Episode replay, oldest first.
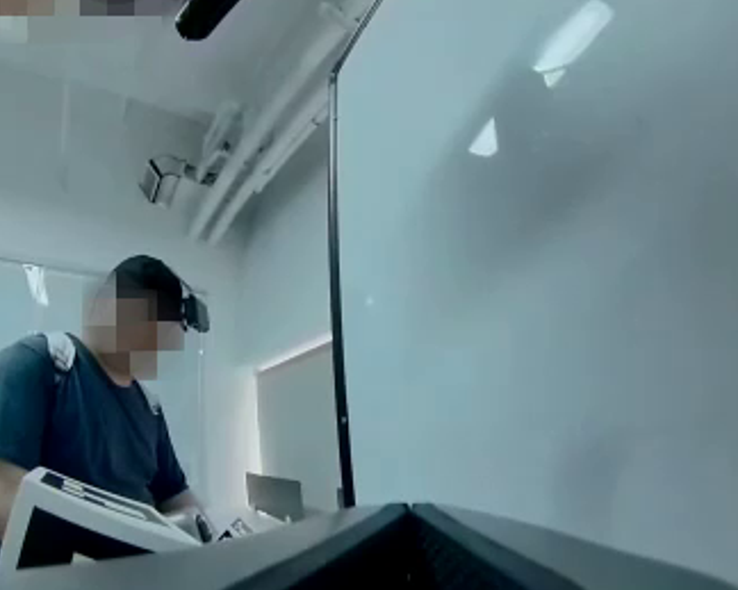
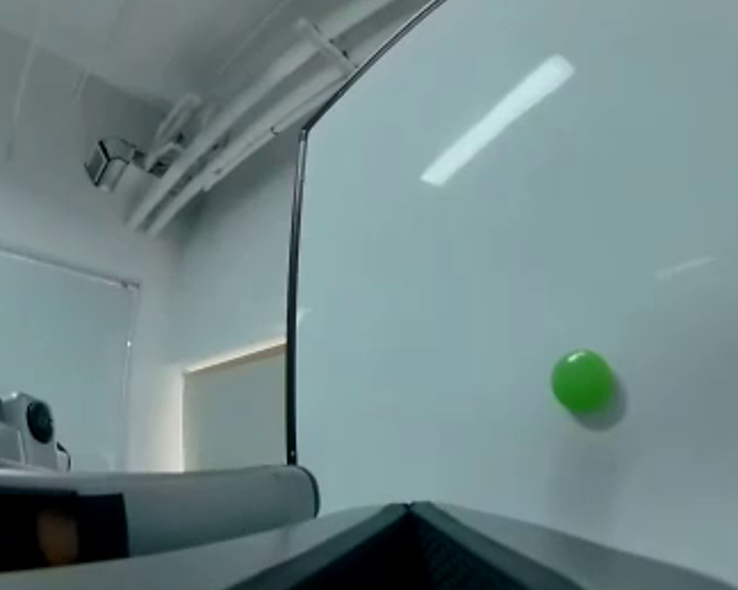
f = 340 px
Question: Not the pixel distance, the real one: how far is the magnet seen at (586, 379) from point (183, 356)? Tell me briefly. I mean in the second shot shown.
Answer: Approximately 2.69 m.

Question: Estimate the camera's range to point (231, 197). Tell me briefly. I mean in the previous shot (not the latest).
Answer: Close to 2.36 m.

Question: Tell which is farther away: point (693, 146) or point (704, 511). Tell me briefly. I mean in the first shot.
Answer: Point (693, 146) sits farther back.

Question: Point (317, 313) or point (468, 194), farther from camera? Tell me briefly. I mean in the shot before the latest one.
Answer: The farther one is point (317, 313).

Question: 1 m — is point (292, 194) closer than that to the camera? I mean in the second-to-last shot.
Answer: no

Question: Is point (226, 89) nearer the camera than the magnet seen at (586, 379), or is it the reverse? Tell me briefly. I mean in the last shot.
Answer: The magnet seen at (586, 379) sits closer.

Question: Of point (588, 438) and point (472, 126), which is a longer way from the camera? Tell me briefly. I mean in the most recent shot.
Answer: Point (472, 126), by depth.

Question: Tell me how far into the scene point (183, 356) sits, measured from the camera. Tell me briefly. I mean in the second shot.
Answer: 2.37 m or so.

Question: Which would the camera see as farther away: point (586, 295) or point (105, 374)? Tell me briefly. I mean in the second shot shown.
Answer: Point (105, 374) lies farther out.

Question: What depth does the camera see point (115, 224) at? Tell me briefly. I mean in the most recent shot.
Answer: Point (115, 224) sits about 2.38 m away.

